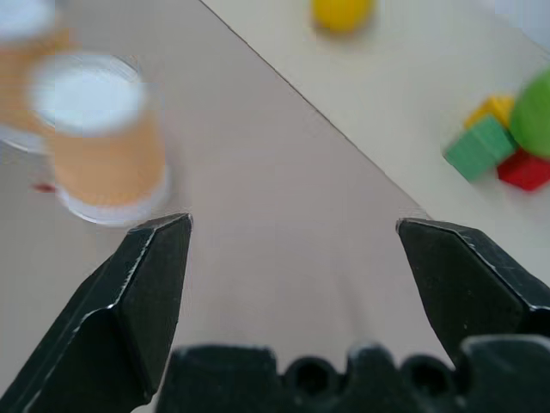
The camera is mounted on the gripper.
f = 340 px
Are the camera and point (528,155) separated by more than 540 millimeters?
Nope
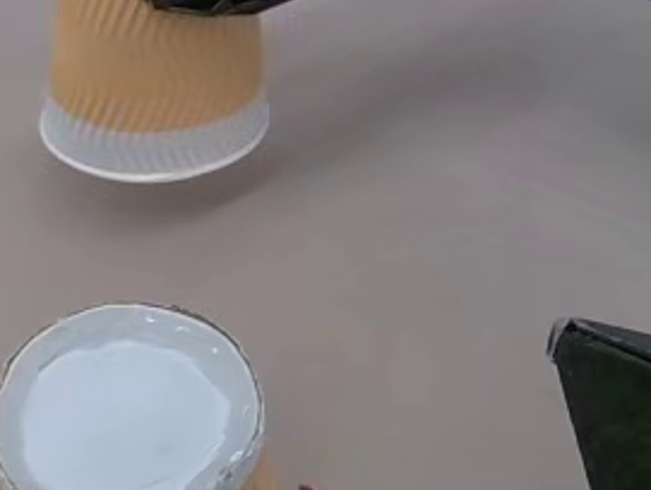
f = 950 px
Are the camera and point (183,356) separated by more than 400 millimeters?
Nope
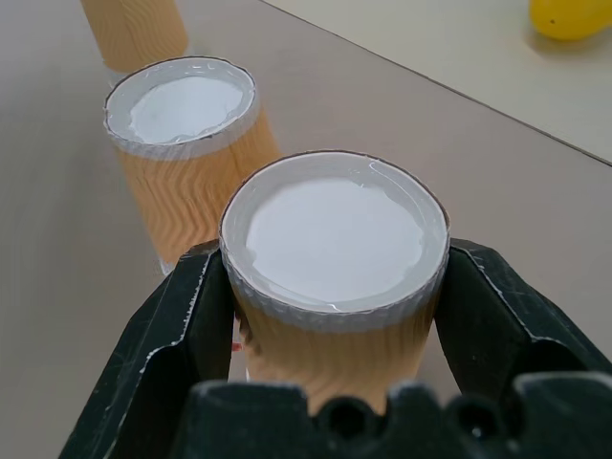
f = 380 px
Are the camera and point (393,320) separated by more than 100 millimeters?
Nope
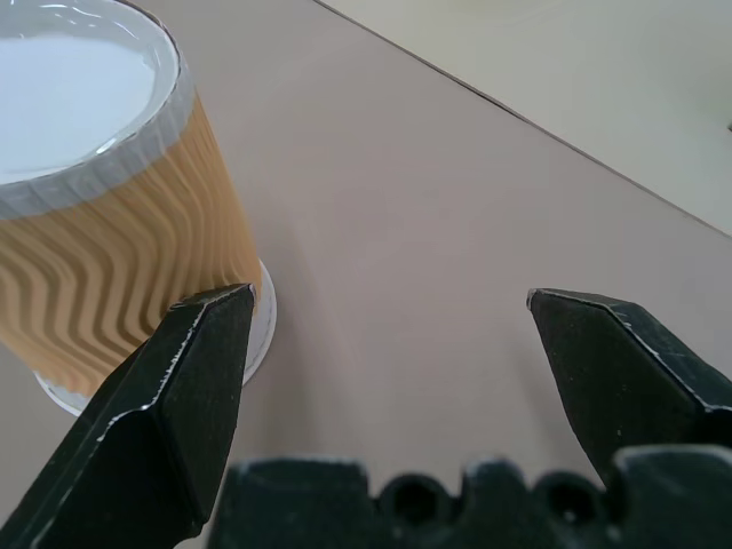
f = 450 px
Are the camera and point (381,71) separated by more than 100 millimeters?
Yep
